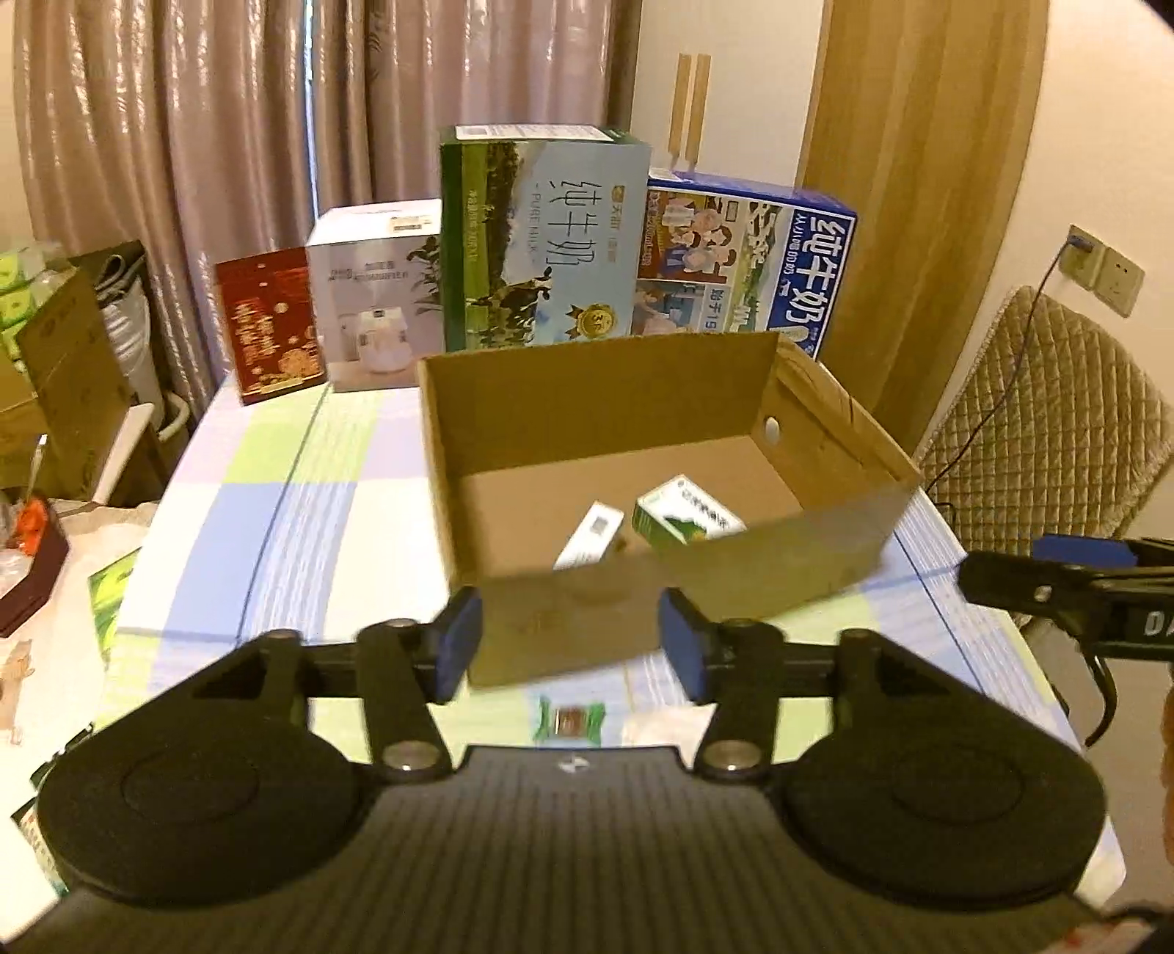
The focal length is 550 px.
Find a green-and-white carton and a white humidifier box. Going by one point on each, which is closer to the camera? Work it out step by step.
Green-and-white carton: pixel (686, 514), depth ≈ 43.9 cm
White humidifier box: pixel (374, 304), depth ≈ 52.0 cm
Compare the depths: 43.9 < 52.0
Closer to the camera: green-and-white carton
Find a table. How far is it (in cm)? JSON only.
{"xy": [293, 514], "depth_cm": 44.6}
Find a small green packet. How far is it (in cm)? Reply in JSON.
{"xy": [573, 718], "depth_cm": 32.6}
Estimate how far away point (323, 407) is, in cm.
56.1
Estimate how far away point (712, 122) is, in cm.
81.9
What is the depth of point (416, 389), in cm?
60.0
